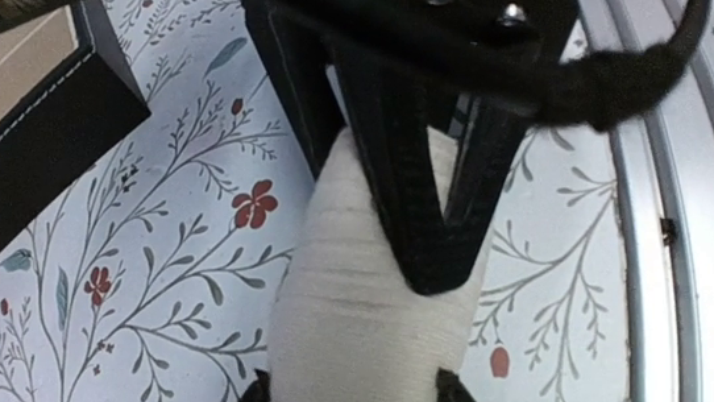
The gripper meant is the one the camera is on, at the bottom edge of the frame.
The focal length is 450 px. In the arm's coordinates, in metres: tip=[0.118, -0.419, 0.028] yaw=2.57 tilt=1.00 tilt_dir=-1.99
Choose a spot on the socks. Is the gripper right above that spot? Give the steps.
Socks: at (360, 338)
Spot straight below the gripper: (357, 400)
Gap right in the image ≈ 0.005 m
Gap up in the image ≈ 0.011 m
Image right, in the arm's axes = (cos(yaw), sin(yaw)) = (cos(2.57), sin(2.57)) = (-0.841, 0.541)
Image up, in the arm's axes = (-sin(yaw), cos(yaw)) = (-0.541, -0.841)
Move = gap right · image right + gap up · image up = 0.005 · (-0.841, 0.541) + 0.011 · (-0.541, -0.841) = (-0.010, -0.007) m
Target = tip + move = (0.118, -0.419) + (-0.010, -0.007) = (0.108, -0.426) m
Length of the move = √((-0.010)² + (-0.007)²) = 0.012 m
Lined up (within 0.02 m)? 0.012 < 0.02, so yes
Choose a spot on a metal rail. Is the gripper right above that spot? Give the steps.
Metal rail: at (675, 258)
Spot straight below the gripper: (357, 400)
Gap right in the image ≈ 0.092 m
Gap up in the image ≈ 0.029 m
Image right, in the arm's axes = (cos(yaw), sin(yaw)) = (cos(2.57), sin(2.57)) = (-0.841, 0.541)
Image up, in the arm's axes = (-sin(yaw), cos(yaw)) = (-0.541, -0.841)
Move = gap right · image right + gap up · image up = 0.092 · (-0.841, 0.541) + 0.029 · (-0.541, -0.841) = (-0.093, 0.025) m
Target = tip + move = (0.118, -0.419) + (-0.093, 0.025) = (0.025, -0.394) m
Length of the move = √((-0.093)² + 0.025²) = 0.096 m
Lined up (within 0.02 m)? 0.096 ≥ 0.02, so no
